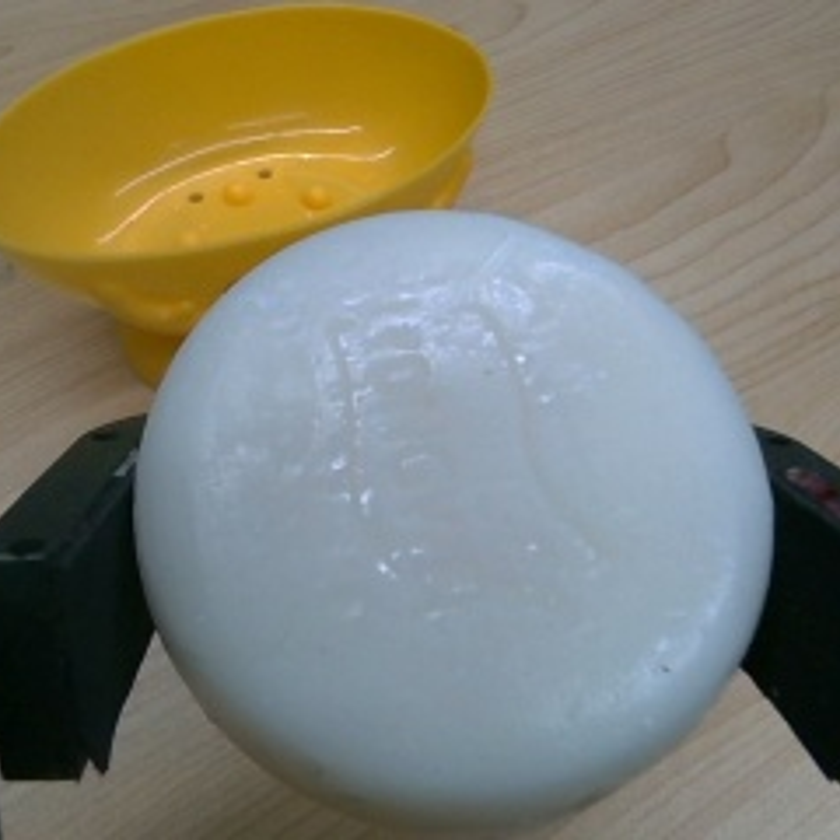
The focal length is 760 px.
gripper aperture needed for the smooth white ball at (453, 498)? Approximately 5.5 centimeters.
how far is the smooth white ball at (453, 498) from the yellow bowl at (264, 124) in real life Approximately 16.9 centimeters.
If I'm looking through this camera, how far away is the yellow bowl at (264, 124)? Approximately 20.5 centimeters.
